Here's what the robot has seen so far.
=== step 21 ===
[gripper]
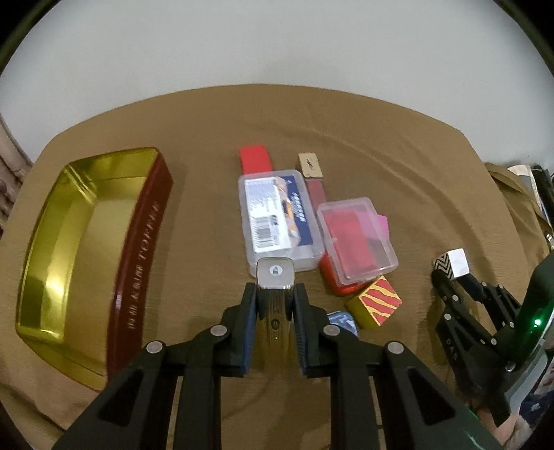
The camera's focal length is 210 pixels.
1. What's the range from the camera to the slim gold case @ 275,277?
0.10 m
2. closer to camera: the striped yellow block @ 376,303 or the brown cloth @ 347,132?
The striped yellow block
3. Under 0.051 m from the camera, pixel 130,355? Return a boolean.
False
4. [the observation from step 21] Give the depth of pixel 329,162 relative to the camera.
0.24 m
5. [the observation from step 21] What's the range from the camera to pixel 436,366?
0.14 m
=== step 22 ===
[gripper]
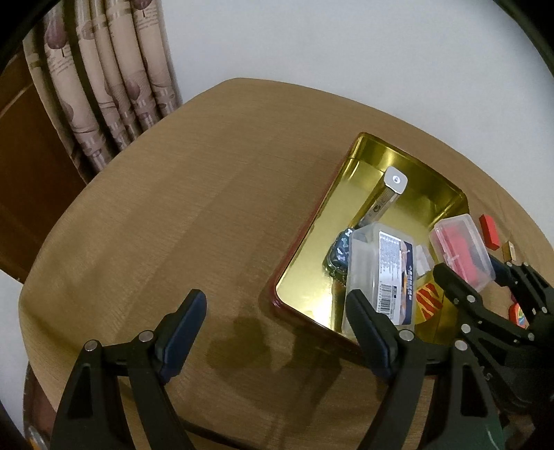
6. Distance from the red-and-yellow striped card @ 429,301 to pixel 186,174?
0.30 m
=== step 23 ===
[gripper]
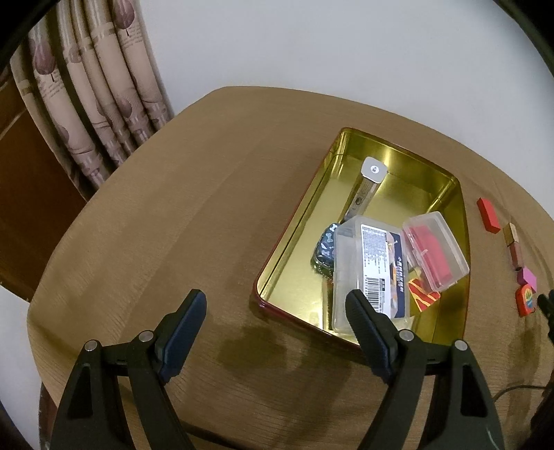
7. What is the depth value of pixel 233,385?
0.13 m
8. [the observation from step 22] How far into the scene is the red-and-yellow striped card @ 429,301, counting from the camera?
0.14 m
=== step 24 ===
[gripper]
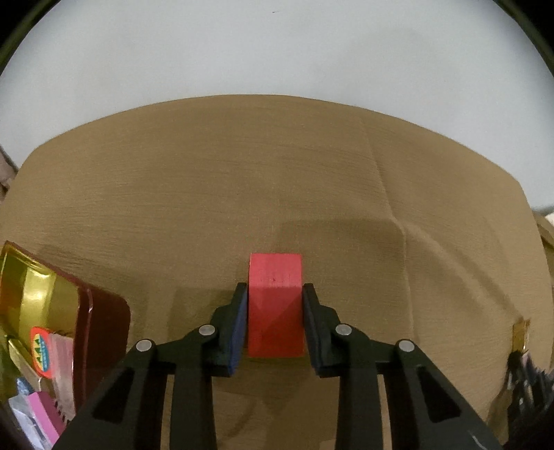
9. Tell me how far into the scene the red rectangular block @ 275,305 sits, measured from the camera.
0.10 m
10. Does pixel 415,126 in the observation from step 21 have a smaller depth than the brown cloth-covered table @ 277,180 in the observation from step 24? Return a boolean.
False
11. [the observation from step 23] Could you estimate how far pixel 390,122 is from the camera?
0.33 m
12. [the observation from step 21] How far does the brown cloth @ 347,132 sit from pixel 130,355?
0.37 m
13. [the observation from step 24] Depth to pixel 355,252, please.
0.13 m
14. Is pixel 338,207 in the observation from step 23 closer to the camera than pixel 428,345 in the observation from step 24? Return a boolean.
False
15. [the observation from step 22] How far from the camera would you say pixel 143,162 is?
0.27 m
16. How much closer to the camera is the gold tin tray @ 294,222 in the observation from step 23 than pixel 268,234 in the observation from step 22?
0.03 m
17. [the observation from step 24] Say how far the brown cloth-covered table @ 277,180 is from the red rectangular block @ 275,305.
0.09 m
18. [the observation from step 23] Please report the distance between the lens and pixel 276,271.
0.18 m
